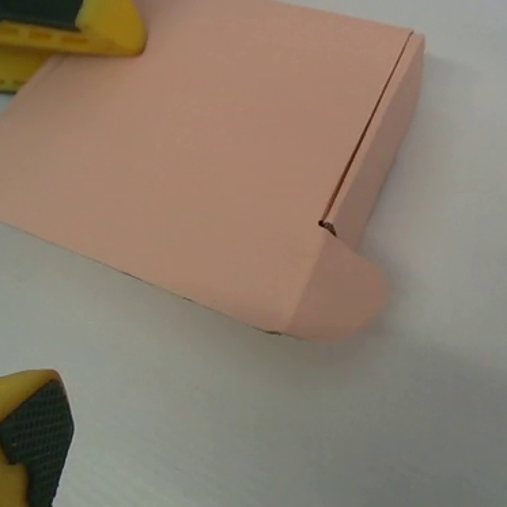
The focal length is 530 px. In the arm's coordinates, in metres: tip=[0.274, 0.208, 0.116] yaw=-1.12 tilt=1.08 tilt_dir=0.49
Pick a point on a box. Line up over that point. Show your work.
Box: at (201, 152)
Where the gripper would land: (351, 473)
Offset right in the picture ≈ -0.050 m
Offset up in the picture ≈ 0.100 m
Picture right, in the arm's axes = (cos(yaw), sin(yaw)) = (cos(-1.12), sin(-1.12)) = (0.436, -0.900)
Picture up, in the arm's axes = (-sin(yaw), cos(yaw)) = (0.900, 0.436)
Move = offset right × picture right + offset up × picture up = -0.050 × (0.436, -0.900) + 0.100 × (0.900, 0.436) = (0.068, 0.089) m
Goal = tip + move = (0.274, 0.208) + (0.068, 0.089) = (0.342, 0.297) m
Distance to move = √(0.068² + 0.089²) = 0.112 m
Lined up before the move (within 0.02 m)? 0.112 ≥ 0.02, so no
